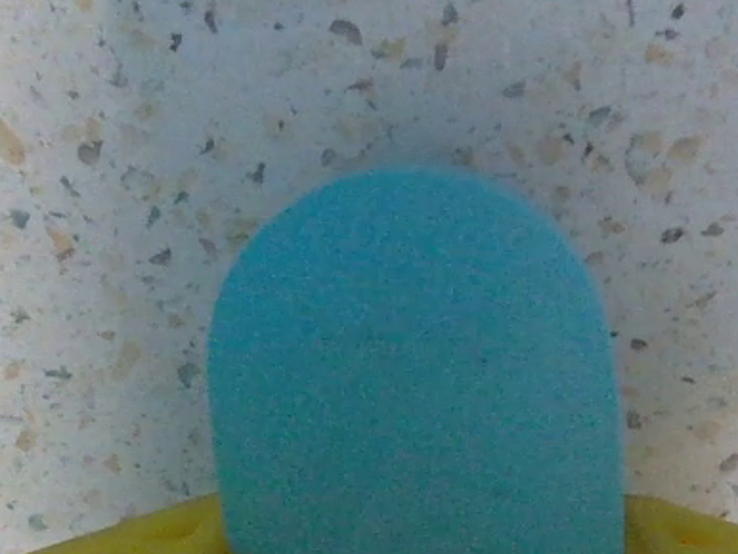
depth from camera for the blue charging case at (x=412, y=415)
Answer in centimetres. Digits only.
6.8
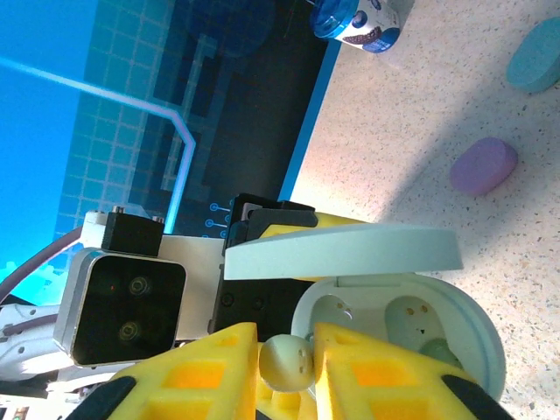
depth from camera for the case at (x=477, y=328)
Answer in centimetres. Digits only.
7.6
